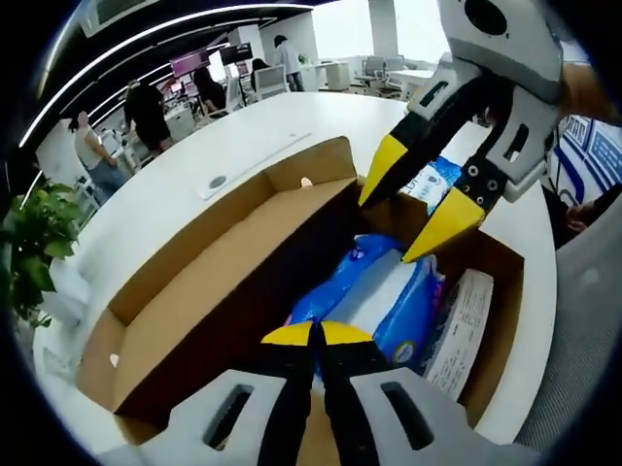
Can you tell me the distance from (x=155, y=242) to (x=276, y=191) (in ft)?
0.79

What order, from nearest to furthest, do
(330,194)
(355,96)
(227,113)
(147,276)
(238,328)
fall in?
(238,328)
(330,194)
(147,276)
(355,96)
(227,113)

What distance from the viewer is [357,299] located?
12.9 centimetres

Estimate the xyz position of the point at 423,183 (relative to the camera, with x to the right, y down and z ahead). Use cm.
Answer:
(13.7, -6.3, 23.8)

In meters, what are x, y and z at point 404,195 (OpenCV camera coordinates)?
(0.063, -0.026, 0.140)

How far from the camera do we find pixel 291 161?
0.22m

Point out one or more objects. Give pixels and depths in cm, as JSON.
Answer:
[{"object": "soft blue wipes pack", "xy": [394, 301], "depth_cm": 12.1}, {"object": "small white carton", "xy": [462, 325], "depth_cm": 9.8}, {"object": "round white table", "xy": [155, 194], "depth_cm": 40.0}, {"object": "cardboard shoe box", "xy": [210, 282], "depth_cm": 13.6}]

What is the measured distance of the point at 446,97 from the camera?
81 millimetres

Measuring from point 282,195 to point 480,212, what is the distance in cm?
21.6

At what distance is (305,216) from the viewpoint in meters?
0.14

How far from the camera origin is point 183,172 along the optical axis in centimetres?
44.5

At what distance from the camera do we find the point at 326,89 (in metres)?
3.97

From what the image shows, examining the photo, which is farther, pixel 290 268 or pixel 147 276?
pixel 147 276

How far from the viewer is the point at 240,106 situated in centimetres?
217.1

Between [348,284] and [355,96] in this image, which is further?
[355,96]

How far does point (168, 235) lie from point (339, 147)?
1.019 ft

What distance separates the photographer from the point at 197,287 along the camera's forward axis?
14.0 cm

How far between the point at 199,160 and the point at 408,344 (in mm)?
585
